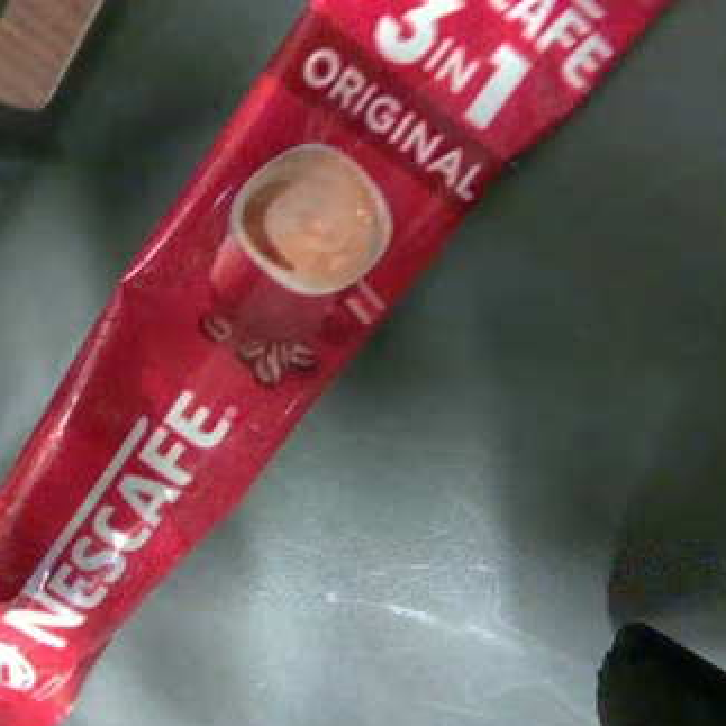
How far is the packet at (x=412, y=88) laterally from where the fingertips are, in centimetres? right by 1.5 centimetres
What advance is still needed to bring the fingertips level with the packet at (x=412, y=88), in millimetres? ~20 millimetres
